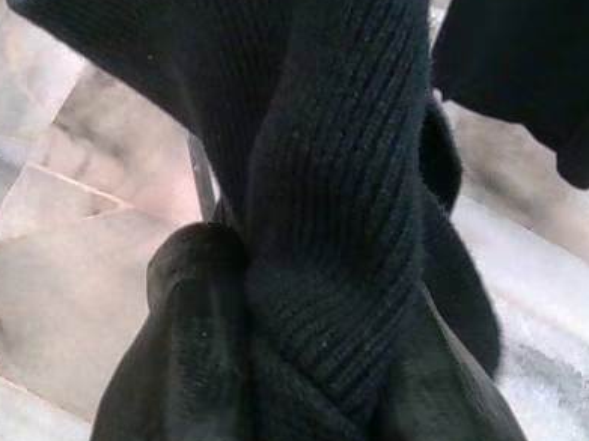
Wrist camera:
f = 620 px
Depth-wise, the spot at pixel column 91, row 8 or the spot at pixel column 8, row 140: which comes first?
The spot at pixel column 91, row 8 is in front.

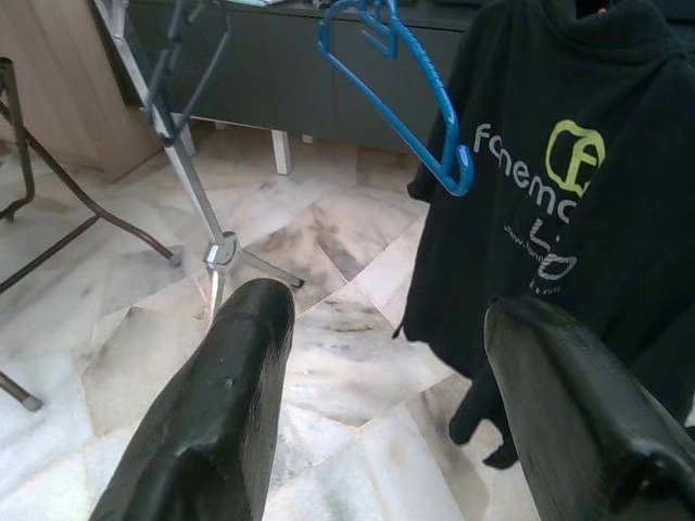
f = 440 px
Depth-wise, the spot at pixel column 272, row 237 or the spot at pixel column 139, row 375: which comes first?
The spot at pixel column 139, row 375 is in front.

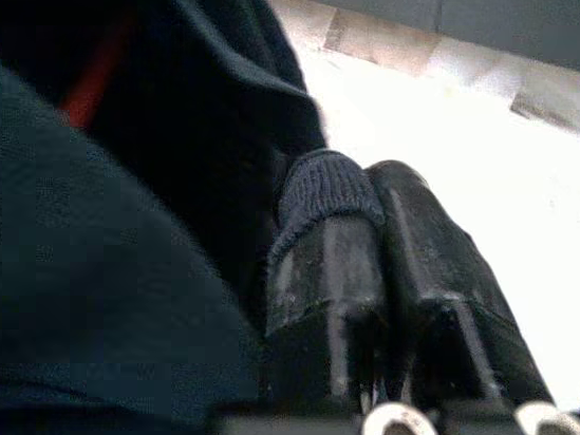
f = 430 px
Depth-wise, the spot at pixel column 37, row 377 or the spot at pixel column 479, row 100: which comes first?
The spot at pixel column 37, row 377 is in front.

